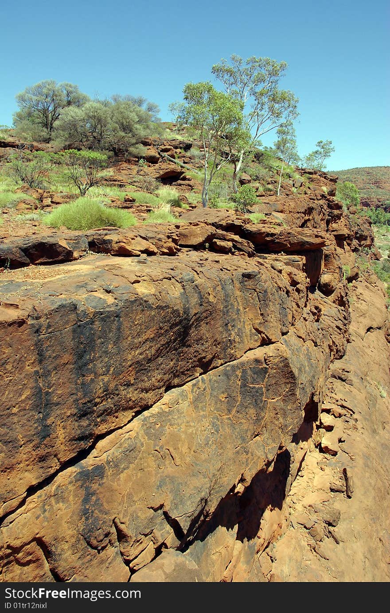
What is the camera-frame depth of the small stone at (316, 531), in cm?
614.8
